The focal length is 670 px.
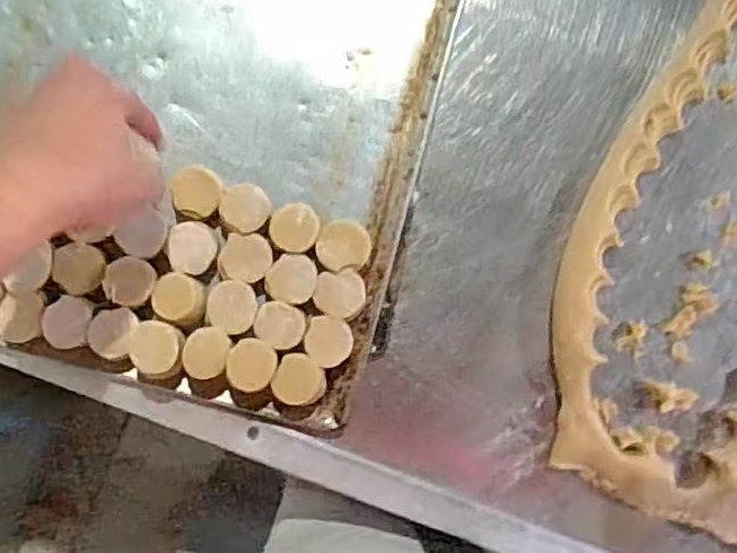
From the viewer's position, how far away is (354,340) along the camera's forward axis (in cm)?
46.9

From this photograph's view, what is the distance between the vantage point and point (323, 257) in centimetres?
44.7

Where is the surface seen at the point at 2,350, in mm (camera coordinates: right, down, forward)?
(-243, 49, 441)

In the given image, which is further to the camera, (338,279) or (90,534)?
(90,534)

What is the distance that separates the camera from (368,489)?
48.5 cm

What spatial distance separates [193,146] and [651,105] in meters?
0.32

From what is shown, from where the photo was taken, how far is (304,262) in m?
0.45

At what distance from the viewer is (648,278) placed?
495 mm

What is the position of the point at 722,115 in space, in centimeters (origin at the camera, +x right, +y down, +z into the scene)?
(25.8, -11.7, 49.9)

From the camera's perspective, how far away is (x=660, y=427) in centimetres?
49.9

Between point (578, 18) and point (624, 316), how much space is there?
218 millimetres

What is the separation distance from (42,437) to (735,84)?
1.30m

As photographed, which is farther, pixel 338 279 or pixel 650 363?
pixel 650 363

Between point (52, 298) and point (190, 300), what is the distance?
88 millimetres

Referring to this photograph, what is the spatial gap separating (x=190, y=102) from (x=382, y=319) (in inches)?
7.90

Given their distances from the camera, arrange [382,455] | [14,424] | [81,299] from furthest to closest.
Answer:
1. [14,424]
2. [382,455]
3. [81,299]

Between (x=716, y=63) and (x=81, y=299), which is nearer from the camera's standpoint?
(x=81, y=299)

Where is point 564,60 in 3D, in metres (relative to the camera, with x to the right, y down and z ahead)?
(0.142, -0.156, 0.491)

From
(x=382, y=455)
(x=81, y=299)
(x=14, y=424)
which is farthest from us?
(x=14, y=424)

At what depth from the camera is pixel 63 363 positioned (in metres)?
0.45

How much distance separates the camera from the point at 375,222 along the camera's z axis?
0.47m

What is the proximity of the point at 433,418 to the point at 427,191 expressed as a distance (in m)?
0.16

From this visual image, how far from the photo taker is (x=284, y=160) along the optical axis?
0.47 metres
